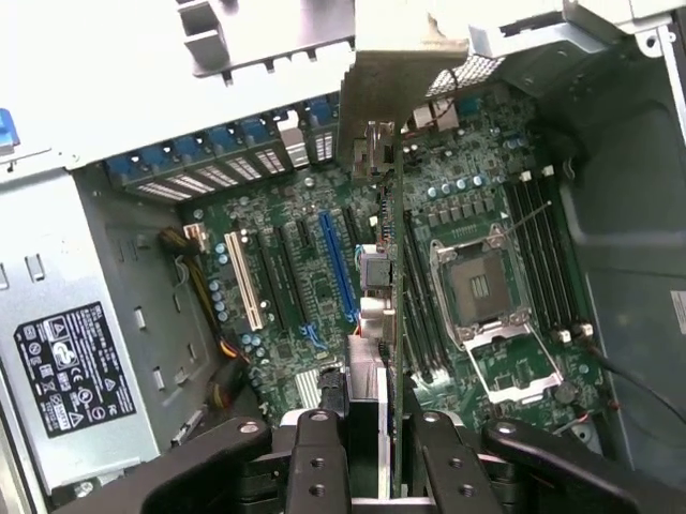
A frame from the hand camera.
Estimate the distance from the camera to the motherboard at (301, 290).

~14.6 inches

How far off is the motherboard at (301, 290) from the spot at pixel (477, 39)?

~9.2 inches

Say the depth of the spot at pixel (579, 223).

~14.4 inches

what's the real distance the CPU socket at (477, 290) to the spot at pixel (280, 63)

~10.7 inches

How far does the CPU socket at (477, 290) lie from the point of view of this shot?

~14.8 inches

